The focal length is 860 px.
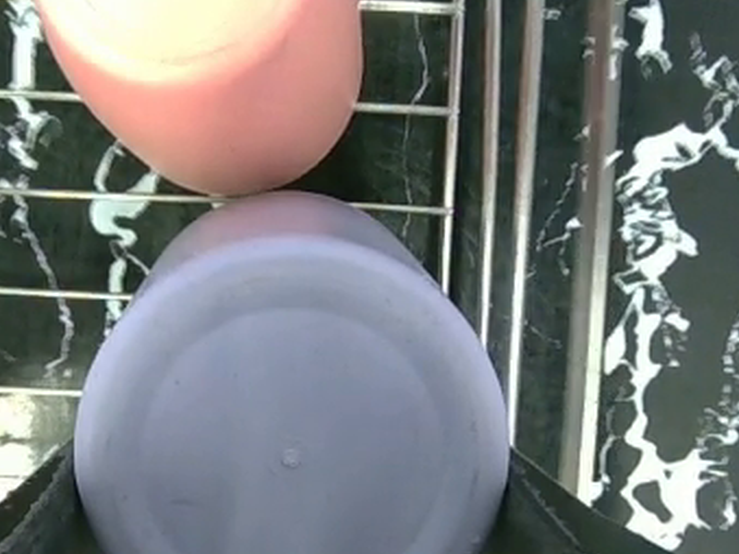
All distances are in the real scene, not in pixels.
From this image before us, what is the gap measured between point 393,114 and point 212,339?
17.8cm

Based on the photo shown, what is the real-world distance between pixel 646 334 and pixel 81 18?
0.704 ft

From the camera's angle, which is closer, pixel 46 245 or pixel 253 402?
pixel 253 402

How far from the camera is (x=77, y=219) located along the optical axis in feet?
0.923

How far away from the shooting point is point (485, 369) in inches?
5.23

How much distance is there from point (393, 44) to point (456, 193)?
0.053 m

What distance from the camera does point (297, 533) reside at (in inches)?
5.01

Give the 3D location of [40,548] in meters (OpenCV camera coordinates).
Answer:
(-0.039, 0.032, 0.096)

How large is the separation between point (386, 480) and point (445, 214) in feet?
0.557

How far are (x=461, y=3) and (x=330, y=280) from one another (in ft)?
0.619

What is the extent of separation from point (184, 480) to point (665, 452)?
0.713 ft

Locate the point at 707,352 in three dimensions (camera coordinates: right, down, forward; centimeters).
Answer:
(11.5, 2.6, 29.7)

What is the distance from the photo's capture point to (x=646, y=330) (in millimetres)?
295

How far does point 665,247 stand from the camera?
295 millimetres

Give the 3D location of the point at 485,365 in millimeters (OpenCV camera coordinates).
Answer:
(18, 14, 133)

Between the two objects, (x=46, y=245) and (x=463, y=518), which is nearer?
(x=463, y=518)

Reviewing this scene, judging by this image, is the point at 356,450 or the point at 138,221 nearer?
the point at 356,450

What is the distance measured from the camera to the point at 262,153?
206 millimetres

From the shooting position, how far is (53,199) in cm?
28.1

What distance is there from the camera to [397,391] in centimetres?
12.8

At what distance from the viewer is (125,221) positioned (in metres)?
0.282
